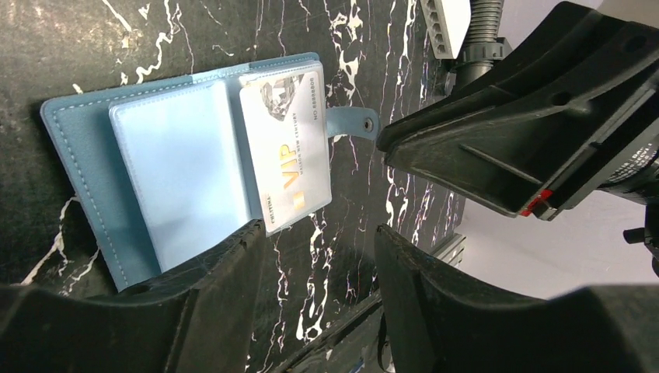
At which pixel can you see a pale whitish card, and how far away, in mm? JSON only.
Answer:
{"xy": [289, 148], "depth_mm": 197}

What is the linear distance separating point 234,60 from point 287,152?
0.06 meters

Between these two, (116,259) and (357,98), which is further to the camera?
(357,98)

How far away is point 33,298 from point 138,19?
0.14 metres

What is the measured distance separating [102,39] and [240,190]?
8.9cm

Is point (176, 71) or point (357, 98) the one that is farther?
point (357, 98)

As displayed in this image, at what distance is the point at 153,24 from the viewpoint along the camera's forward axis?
5.59 inches

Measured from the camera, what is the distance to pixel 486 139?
0.558ft

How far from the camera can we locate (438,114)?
0.572ft

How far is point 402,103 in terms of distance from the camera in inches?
14.04

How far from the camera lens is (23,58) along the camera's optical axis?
4.39 inches

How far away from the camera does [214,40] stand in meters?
0.17

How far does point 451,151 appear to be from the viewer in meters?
0.17

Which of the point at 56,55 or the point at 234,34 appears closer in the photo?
the point at 56,55

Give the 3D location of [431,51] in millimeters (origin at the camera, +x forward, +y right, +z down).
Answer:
(388, 126, -160)

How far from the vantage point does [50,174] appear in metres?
0.12

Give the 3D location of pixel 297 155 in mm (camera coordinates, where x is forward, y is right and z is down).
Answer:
(203, -16, -21)

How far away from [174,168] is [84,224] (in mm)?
43
